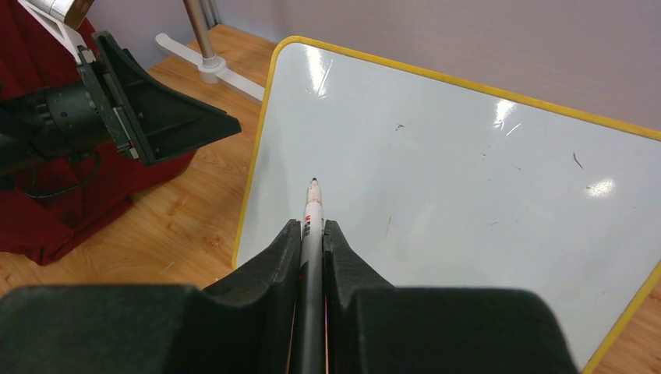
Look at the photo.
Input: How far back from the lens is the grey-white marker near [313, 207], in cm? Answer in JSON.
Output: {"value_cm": 16.4}
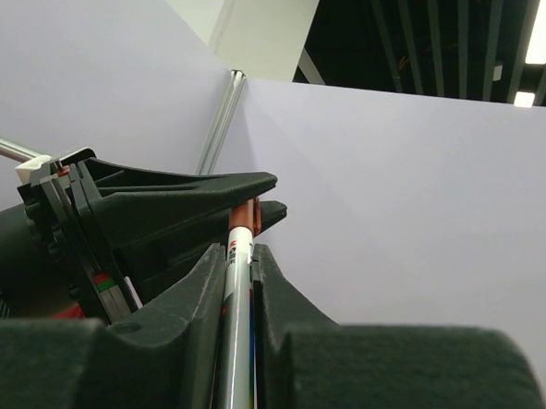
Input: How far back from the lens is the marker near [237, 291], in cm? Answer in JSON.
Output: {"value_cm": 11.7}
